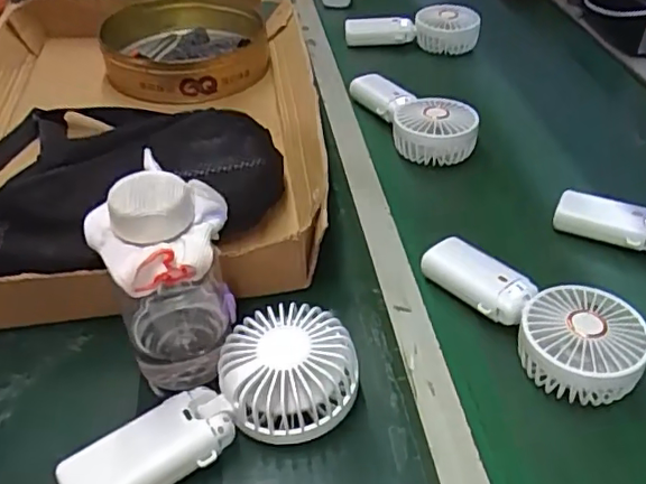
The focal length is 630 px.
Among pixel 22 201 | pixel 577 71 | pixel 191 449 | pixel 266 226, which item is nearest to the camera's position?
pixel 191 449

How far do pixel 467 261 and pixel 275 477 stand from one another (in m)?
0.225

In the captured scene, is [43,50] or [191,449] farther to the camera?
[43,50]

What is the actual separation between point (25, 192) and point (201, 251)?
0.686 feet

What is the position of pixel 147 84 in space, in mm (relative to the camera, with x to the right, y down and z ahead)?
(-184, -167, 685)

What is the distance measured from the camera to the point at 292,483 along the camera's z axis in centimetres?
38.2

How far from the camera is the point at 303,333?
405mm

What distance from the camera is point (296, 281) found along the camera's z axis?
489 mm

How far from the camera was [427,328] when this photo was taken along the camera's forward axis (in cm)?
47.6

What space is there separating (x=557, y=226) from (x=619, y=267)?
0.212ft

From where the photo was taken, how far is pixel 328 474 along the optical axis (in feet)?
1.261

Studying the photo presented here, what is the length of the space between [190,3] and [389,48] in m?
0.263

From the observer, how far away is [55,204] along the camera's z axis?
481 mm

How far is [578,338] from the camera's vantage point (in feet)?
1.390

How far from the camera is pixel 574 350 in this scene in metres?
0.421

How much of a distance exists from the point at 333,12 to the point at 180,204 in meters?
0.681

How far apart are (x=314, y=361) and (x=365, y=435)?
5.8 centimetres

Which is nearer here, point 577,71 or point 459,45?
point 577,71

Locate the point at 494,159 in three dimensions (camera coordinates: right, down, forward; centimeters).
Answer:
(18.4, -8.8, 66.3)

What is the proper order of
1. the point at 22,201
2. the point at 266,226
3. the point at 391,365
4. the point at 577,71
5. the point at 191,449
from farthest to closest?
1. the point at 577,71
2. the point at 266,226
3. the point at 22,201
4. the point at 391,365
5. the point at 191,449

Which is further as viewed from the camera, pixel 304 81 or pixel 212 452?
pixel 304 81

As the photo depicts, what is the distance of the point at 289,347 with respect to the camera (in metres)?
0.396

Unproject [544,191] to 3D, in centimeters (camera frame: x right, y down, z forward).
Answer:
(24.1, -5.5, 66.7)
